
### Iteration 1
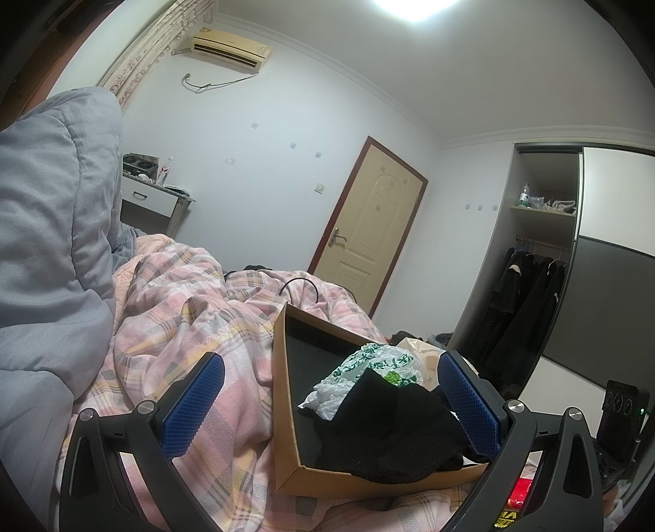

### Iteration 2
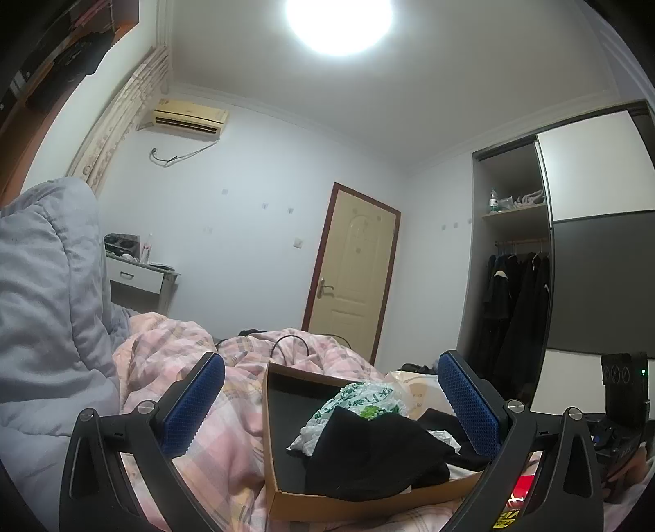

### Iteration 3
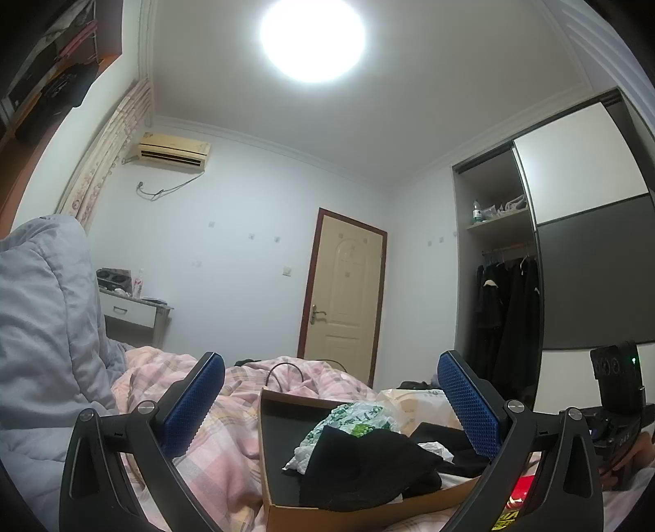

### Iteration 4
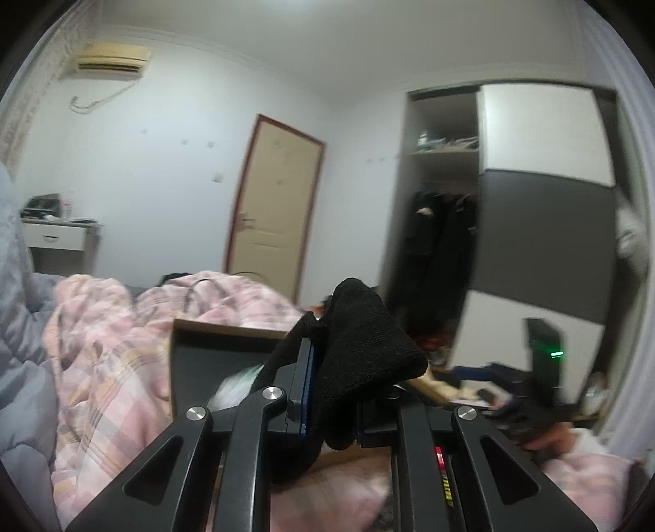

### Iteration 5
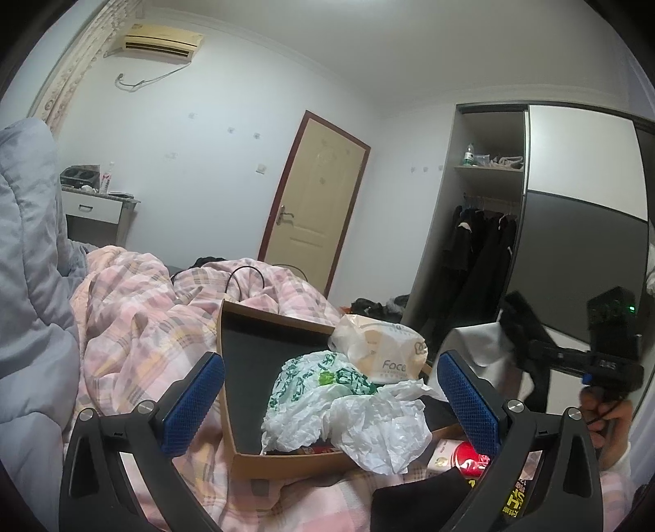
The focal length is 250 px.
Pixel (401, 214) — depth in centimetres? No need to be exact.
227
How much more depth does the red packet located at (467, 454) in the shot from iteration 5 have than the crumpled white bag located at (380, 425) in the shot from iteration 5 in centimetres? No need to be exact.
3
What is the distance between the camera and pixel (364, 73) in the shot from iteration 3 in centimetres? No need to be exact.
155
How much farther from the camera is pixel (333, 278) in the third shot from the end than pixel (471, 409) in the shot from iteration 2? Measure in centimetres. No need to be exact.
254
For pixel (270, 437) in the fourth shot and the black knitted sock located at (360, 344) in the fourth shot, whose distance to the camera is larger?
black knitted sock located at (360, 344) in the fourth shot
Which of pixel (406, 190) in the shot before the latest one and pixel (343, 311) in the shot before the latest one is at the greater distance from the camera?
pixel (406, 190) in the shot before the latest one
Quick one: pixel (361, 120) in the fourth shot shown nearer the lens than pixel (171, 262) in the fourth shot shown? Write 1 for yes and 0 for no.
0
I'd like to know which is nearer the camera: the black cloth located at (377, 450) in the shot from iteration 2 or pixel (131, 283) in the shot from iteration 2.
black cloth located at (377, 450) in the shot from iteration 2
